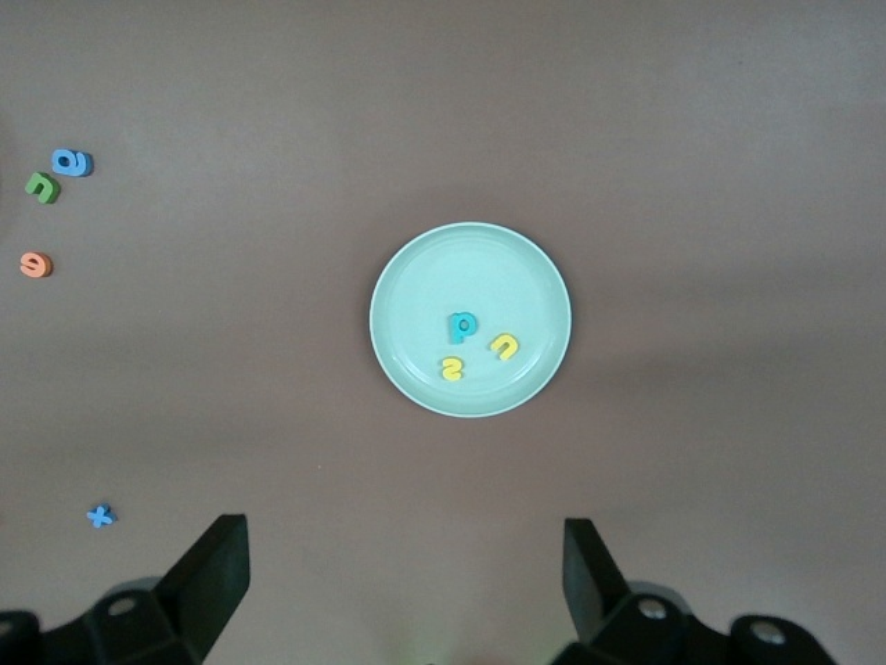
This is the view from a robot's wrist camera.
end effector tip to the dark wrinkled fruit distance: not in view
